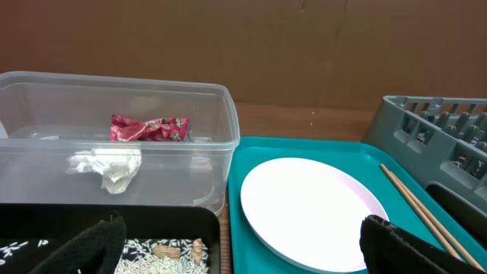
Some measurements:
Along the gripper's axis, how far is the round plate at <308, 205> ahead of the jaws? Reply in plain English.
Projected onto the approach axis, the distance from the fingertips to the round plate comes to 7.4 inches.

Let me know the depth of the black tray at <31, 221>. Reply in plain English.
Along the camera's viewing axis, the black tray at <31, 221> is 9.4 inches out.

gripper to the black tray at <31, 221>: go left or go right? Reply in plain English.
To bring the tool in line with the black tray at <31, 221>, nudge it left.

What direction, left or right, puts the gripper in line with the round plate? Reply in plain English.
To reach the round plate, the hand has to go right.

